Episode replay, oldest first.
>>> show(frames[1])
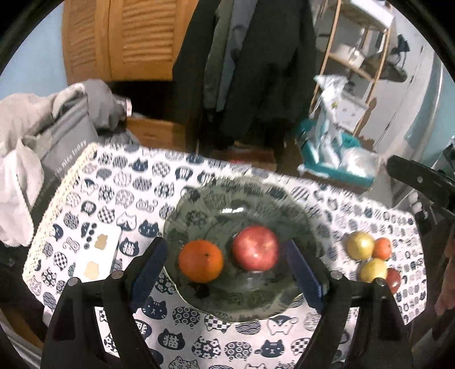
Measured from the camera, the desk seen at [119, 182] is 0.319 m away.
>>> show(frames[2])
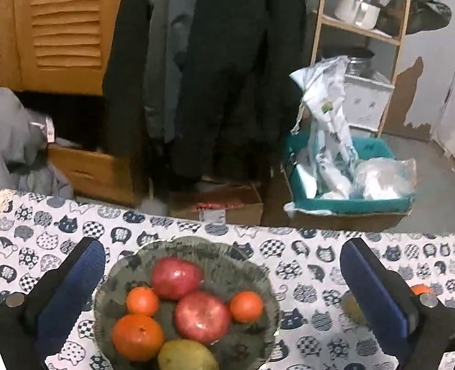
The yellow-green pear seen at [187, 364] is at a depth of 0.264 m.
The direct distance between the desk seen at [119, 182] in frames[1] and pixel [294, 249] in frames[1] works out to 0.350 m.
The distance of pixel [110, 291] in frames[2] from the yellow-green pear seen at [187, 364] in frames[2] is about 0.182 m.
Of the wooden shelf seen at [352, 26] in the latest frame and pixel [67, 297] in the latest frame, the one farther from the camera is the wooden shelf seen at [352, 26] in the latest frame.
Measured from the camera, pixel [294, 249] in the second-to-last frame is 0.098 m away.
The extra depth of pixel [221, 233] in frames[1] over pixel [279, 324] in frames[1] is 0.099 m.
